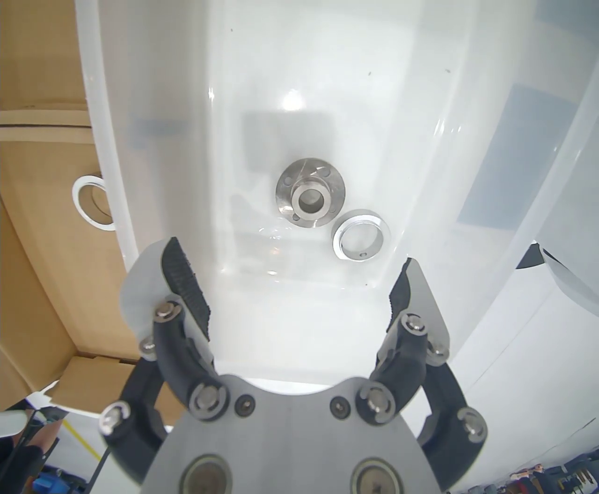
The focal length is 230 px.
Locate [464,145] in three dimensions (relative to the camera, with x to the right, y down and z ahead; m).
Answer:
(0.134, -0.081, 0.166)

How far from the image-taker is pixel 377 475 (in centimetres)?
4.6

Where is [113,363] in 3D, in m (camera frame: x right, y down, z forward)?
(-0.245, 0.157, 0.295)

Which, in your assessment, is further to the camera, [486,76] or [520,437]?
[520,437]

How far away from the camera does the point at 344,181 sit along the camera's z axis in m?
0.183

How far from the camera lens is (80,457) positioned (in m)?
2.317

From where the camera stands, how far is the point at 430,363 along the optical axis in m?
0.078

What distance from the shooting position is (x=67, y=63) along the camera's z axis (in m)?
0.145

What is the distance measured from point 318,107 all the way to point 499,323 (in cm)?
172.6

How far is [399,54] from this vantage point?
0.142 m

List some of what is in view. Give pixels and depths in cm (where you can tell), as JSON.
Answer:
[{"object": "clear bin", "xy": [375, 92]}, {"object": "flanged hub", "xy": [310, 199], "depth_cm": 17.4}, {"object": "ring collar", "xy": [360, 233]}]

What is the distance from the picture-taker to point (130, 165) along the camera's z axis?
3.82 inches

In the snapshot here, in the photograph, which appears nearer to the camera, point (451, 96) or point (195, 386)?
point (195, 386)

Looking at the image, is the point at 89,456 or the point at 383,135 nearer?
the point at 383,135

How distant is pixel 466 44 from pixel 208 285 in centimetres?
27.7

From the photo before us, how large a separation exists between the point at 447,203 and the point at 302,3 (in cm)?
17.3

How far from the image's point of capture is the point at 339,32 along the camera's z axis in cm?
13.7

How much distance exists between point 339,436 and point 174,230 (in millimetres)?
142
